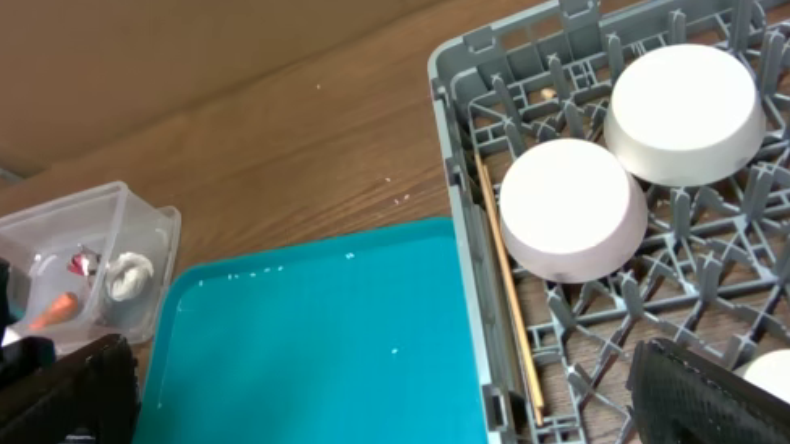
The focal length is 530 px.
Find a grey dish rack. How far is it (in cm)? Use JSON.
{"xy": [764, 271], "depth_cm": 38.7}
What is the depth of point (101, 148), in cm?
93.1
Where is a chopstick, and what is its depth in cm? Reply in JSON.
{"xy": [479, 166], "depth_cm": 53.4}
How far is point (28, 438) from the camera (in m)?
0.067
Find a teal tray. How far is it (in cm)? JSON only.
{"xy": [311, 371], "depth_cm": 53.2}
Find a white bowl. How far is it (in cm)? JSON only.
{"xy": [685, 123], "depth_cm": 38.9}
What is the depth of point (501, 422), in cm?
36.0
